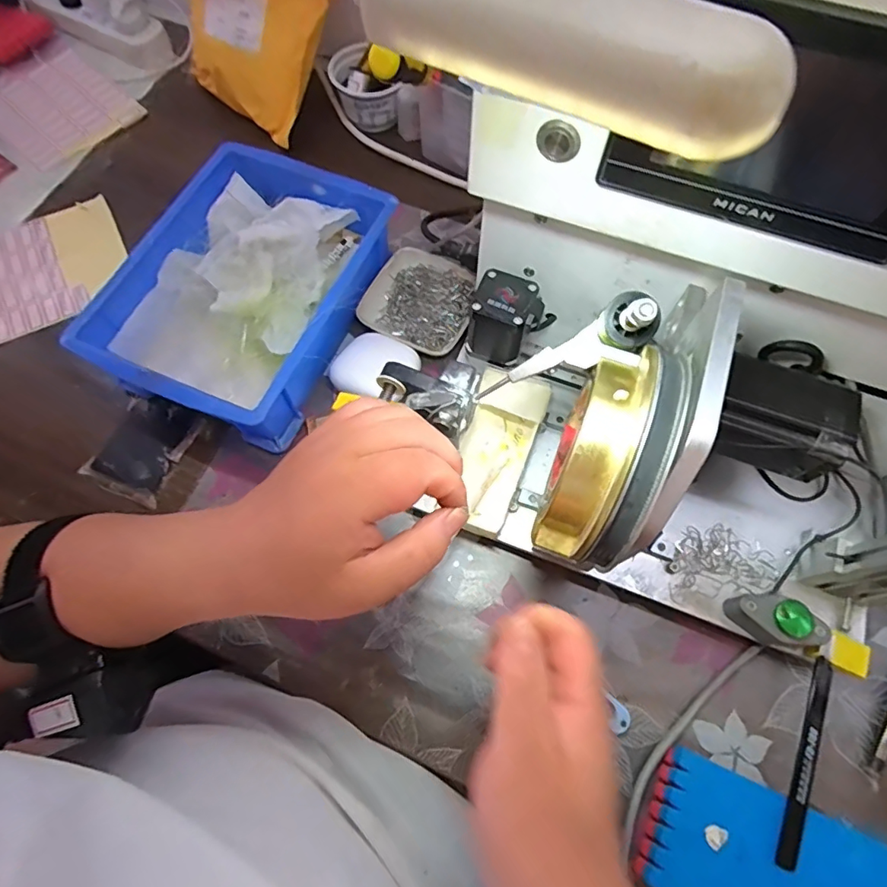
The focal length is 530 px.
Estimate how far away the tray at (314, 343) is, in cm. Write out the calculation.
Edges: (298, 160), (172, 400)
Actual span across the line of sight ≈ 23.7 cm
Span in the image = √((298 - 172)² + (400 - 160)²) = 271 px
Depth = focal length × actual span / span in the image = 530 × 23.7 / 271 = 46.4 cm
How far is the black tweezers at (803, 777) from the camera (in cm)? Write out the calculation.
Edges: (826, 661), (784, 870)
Actual span across the line of sight ≈ 13.5 cm
Span in the image = √((826 - 784)² + (870 - 661)²) = 213 px
Depth = focal length × actual span / span in the image = 530 × 13.5 / 213 = 33.6 cm
